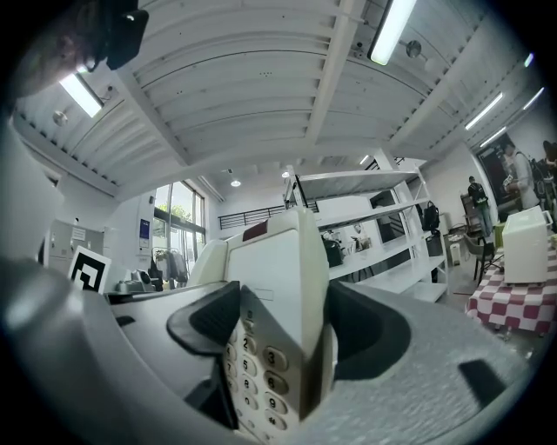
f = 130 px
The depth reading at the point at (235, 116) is 1.32 meters.
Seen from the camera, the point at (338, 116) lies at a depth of 1.53 meters.
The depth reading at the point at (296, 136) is 1.85 meters.
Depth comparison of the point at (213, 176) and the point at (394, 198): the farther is the point at (213, 176).
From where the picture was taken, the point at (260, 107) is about 1.27 meters away.
